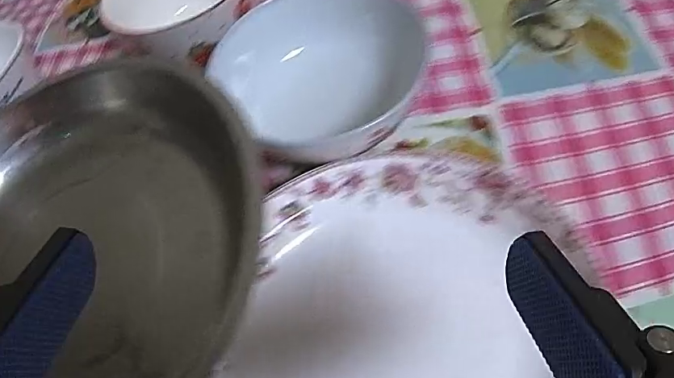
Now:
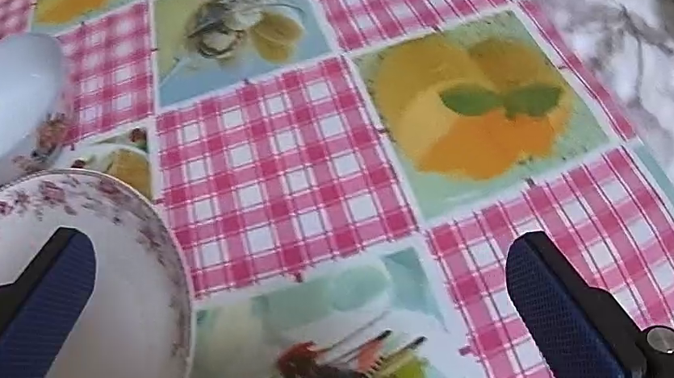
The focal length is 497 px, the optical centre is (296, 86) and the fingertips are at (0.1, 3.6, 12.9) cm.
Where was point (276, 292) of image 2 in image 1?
[648, 304]
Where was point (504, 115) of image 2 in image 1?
out of view
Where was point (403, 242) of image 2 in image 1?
out of view
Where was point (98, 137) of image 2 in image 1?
[427, 118]
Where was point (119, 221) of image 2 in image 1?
[493, 219]
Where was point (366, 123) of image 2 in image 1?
out of view
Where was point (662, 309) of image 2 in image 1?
out of view
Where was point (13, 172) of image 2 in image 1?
[356, 148]
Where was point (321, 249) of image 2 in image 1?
out of view
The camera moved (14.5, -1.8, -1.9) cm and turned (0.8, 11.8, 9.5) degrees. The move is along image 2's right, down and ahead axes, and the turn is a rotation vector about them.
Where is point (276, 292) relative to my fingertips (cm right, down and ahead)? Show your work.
Same point in image 1: (648, 304)
Lens distortion: too large to triangulate
Depth by eye ~ 21.5 cm
Right of the camera ~ -0.9 cm
Down from the camera ~ 9.5 cm
Offset = (right, down, depth) - fingertips = (-0.9, 9.5, 21.5) - (0.1, 3.6, 12.9) = (-1.0, 5.9, 8.6) cm
Between the fingers? no
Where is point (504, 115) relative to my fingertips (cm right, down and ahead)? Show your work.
Same point in image 1: out of view, so can't triangulate
Depth by eye ~ 25.2 cm
Right of the camera ~ 11.3 cm
Down from the camera ~ 1.6 cm
Offset = (right, down, depth) - fingertips = (11.3, 1.6, 25.2) - (0.1, 3.6, 12.9) = (11.2, -2.0, 12.3) cm
Between the fingers? no
